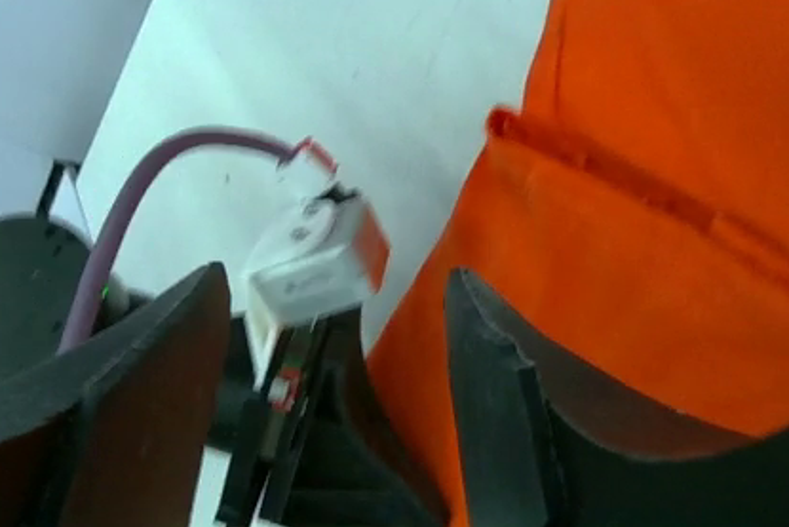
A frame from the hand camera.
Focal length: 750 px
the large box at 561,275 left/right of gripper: no large box in view
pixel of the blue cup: no blue cup in this image
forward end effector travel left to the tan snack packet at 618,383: can't see any tan snack packet
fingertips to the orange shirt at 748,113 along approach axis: 0.111 meters
